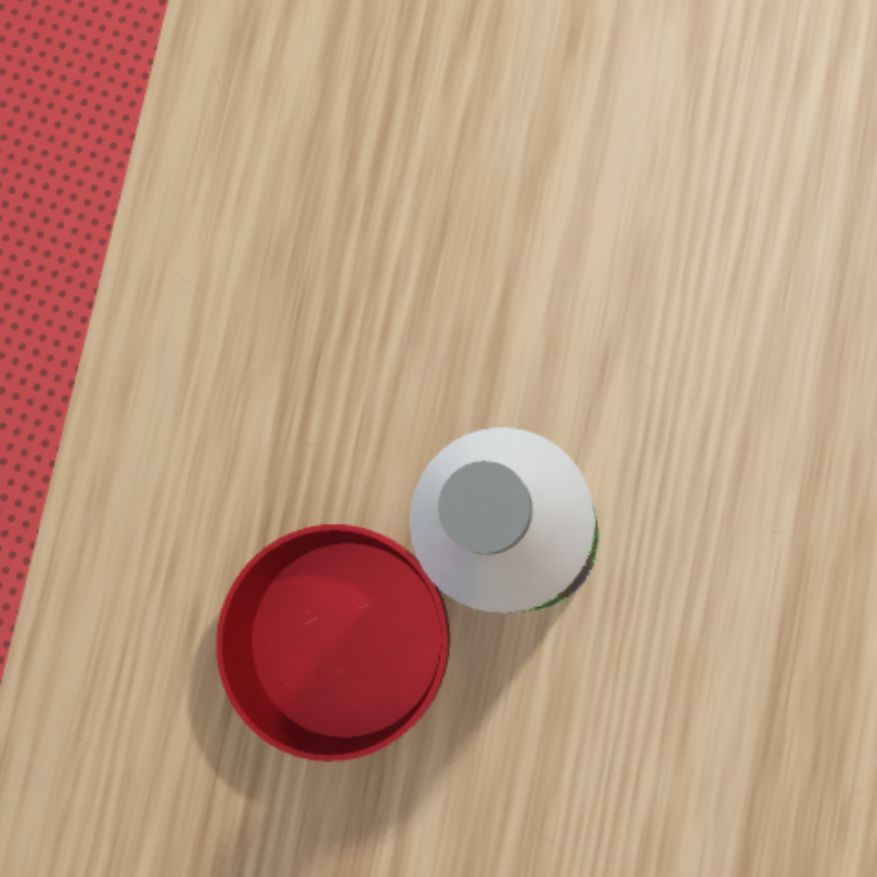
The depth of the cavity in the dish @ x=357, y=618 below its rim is 3.0 cm.
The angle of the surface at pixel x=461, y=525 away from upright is 90°.
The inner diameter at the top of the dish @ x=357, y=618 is 10.0 cm.
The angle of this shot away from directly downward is 11°.
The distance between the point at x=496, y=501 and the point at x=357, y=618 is 20.9 cm.
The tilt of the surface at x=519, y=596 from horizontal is 61°.
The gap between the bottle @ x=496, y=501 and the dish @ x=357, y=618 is 1.1 cm.
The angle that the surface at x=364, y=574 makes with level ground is 0°.
